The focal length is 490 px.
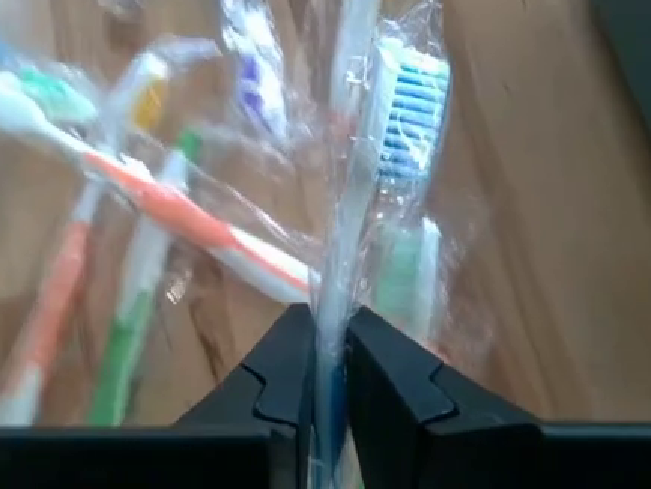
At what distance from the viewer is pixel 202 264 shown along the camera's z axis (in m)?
0.157

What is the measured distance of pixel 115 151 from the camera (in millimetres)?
164

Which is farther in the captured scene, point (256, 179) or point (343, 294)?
point (256, 179)

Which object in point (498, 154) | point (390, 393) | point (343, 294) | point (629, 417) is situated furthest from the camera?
point (498, 154)

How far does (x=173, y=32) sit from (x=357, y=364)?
151 mm

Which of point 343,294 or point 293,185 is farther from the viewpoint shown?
point 293,185

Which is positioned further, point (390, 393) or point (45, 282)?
point (45, 282)

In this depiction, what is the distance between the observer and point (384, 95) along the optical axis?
0.345ft

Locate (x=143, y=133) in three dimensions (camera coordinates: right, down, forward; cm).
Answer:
(-6.4, -3.9, 16.5)

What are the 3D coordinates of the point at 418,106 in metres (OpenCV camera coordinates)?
(0.020, -0.030, 0.108)

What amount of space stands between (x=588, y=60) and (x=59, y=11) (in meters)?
0.199

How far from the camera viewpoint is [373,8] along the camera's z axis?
0.174 meters

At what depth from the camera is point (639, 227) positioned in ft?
0.496

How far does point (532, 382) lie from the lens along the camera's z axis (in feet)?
0.467

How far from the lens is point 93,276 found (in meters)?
0.156

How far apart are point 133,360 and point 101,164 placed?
0.067m

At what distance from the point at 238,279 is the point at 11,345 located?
8.0 centimetres

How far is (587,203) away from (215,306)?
119mm

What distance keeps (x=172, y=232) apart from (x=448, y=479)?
0.396ft

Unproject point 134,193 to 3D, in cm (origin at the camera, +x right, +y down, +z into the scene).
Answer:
(-6.3, -1.7, 15.5)

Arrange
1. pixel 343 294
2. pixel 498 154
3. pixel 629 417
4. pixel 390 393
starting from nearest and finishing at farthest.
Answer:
pixel 390 393 < pixel 343 294 < pixel 629 417 < pixel 498 154

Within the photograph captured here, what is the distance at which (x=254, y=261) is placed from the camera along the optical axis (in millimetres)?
150

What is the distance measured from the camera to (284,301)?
14.9 cm
